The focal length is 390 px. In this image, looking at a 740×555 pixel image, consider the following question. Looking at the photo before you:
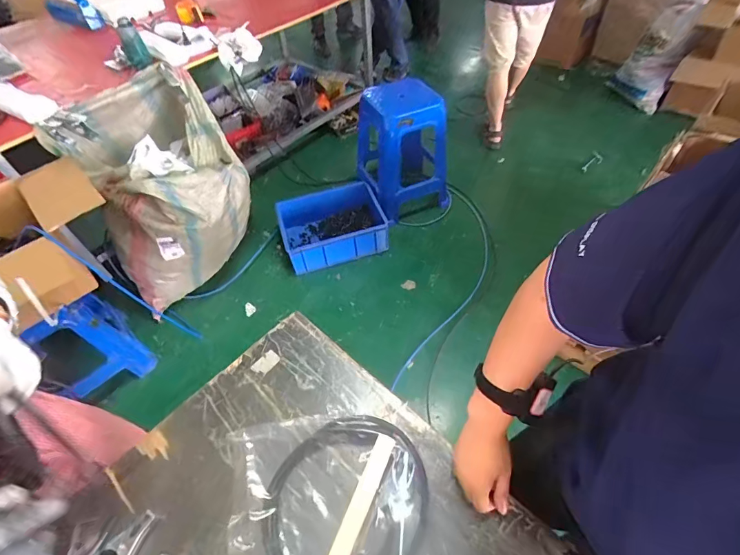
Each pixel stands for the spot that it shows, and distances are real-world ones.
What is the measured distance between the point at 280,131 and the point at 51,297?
1.749 m

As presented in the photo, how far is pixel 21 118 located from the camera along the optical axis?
123.6 centimetres

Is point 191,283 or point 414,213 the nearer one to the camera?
point 191,283

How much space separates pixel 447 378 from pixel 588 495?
1.070 m

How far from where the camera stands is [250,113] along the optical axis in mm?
2348

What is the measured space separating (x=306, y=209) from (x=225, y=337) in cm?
72.9

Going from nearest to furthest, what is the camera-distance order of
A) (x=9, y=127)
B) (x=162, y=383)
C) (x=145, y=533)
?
1. (x=145, y=533)
2. (x=9, y=127)
3. (x=162, y=383)

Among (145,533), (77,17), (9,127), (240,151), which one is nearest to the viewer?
(145,533)

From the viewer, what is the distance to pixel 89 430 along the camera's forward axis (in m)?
0.628

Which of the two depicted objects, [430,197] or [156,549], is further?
[430,197]

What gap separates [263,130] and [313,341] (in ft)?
6.895

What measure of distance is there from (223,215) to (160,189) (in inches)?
9.40

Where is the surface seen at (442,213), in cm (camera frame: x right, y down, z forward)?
(38.8, -34.3, 207.9)

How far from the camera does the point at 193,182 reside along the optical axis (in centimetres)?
133.0

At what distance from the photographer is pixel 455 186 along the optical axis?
243.0 centimetres

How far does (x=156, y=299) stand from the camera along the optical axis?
5.283ft

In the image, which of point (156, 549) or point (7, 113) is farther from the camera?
point (7, 113)

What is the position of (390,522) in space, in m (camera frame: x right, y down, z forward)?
(0.027, 0.325, 0.511)

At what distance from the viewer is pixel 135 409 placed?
147.1 centimetres

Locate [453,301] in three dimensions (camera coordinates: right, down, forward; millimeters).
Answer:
(383, 109, 1766)

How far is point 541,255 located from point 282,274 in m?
1.822

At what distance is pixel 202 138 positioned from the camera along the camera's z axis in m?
1.461

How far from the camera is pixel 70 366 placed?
4.438 feet
